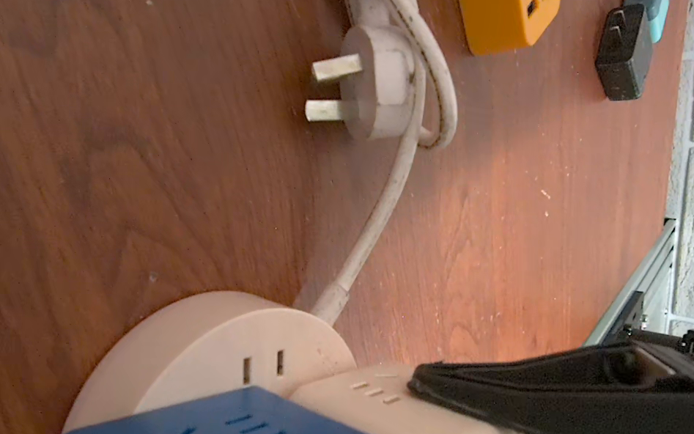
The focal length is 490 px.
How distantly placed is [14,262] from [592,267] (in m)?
0.469

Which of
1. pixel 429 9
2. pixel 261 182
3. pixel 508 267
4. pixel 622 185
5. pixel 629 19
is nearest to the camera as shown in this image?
pixel 261 182

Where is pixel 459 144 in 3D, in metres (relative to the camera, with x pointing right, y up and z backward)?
(0.060, 0.034, -0.265)

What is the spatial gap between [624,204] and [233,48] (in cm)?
47.6

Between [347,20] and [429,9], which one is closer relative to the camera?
[347,20]

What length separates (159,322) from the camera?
0.470ft

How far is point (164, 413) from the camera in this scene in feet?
0.400

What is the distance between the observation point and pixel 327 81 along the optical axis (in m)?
0.186

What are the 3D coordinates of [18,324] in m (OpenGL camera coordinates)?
(-0.081, -0.026, -0.123)

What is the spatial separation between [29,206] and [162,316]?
4.3cm

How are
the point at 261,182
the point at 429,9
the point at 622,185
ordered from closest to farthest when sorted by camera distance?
the point at 261,182 < the point at 429,9 < the point at 622,185

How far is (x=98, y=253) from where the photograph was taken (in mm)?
136

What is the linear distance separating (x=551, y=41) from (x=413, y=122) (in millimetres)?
192

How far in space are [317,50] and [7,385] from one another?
137 mm

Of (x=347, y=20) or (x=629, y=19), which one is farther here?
(x=629, y=19)

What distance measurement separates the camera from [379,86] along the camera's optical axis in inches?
6.99

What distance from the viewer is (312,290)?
0.637ft

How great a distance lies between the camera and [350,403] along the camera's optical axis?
5.54 inches

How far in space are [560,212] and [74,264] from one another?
0.351 m

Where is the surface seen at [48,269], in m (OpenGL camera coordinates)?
(-0.075, -0.013, -0.127)

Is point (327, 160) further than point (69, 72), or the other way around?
point (327, 160)

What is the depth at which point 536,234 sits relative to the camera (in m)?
0.356

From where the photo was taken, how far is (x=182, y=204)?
0.153m
